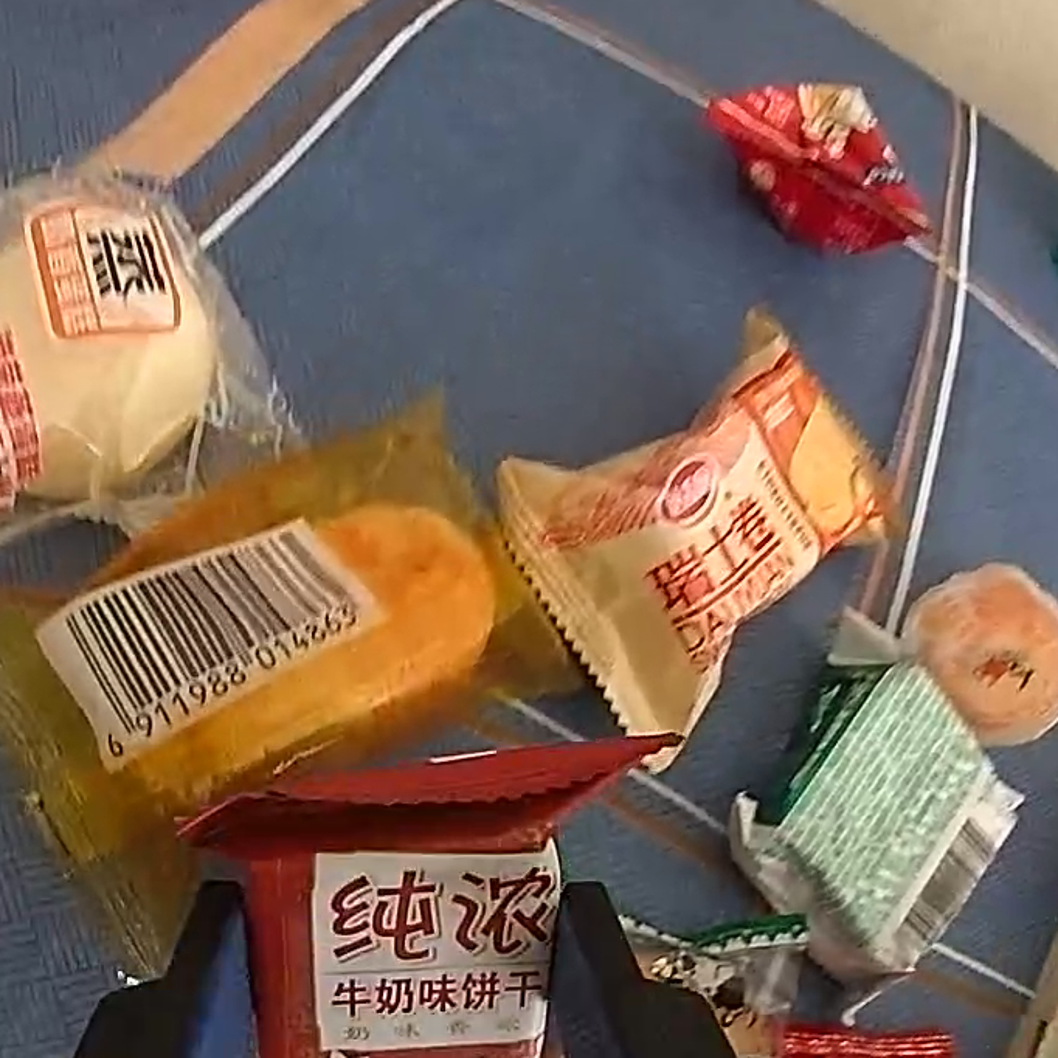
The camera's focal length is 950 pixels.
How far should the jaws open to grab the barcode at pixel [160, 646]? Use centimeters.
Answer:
2.3 centimeters.
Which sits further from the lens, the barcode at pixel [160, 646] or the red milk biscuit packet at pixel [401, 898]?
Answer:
The barcode.
